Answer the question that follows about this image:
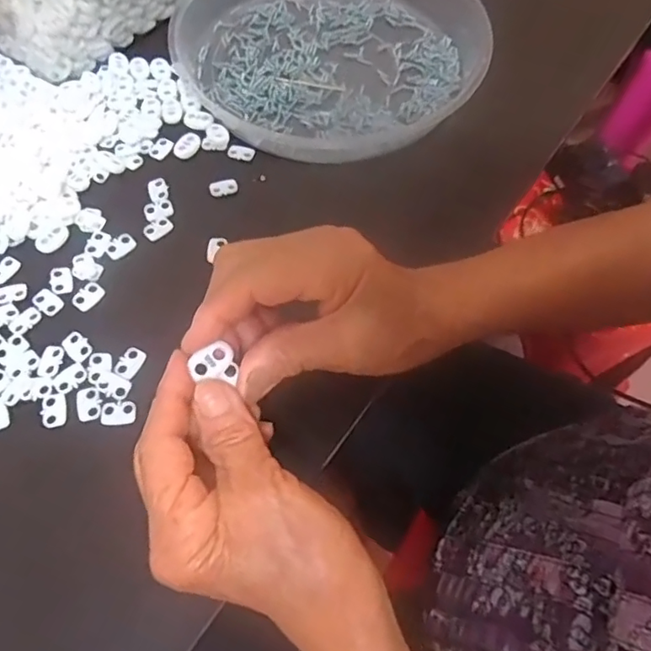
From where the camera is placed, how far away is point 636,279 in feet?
1.065

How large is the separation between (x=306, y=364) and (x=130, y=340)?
0.129 m

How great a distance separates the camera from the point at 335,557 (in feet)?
0.717

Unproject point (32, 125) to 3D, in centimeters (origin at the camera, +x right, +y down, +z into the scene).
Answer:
(-20.8, -14.2, 38.2)

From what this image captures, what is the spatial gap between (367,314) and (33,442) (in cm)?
19.5

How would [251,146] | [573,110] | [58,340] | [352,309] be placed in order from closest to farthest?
1. [352,309]
2. [58,340]
3. [251,146]
4. [573,110]

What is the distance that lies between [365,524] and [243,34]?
0.592m

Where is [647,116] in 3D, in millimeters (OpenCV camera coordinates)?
(537, -353, 968)

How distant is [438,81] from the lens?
429 millimetres

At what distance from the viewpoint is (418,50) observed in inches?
17.77

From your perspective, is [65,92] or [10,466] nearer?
[10,466]

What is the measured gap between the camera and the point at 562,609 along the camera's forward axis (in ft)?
0.988

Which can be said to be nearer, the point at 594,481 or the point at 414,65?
the point at 594,481

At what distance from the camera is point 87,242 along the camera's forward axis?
35.6 cm

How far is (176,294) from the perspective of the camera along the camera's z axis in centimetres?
34.7

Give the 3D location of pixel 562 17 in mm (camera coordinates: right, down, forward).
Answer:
(327, -429, 784)

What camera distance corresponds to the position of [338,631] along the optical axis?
220 mm

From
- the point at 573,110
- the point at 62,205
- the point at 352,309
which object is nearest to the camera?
the point at 352,309

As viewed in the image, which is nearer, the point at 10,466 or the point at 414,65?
the point at 10,466

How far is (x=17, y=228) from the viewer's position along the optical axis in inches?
13.85

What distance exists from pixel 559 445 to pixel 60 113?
0.424 metres

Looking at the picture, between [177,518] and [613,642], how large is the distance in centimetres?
20.1

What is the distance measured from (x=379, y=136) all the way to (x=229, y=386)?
235 mm
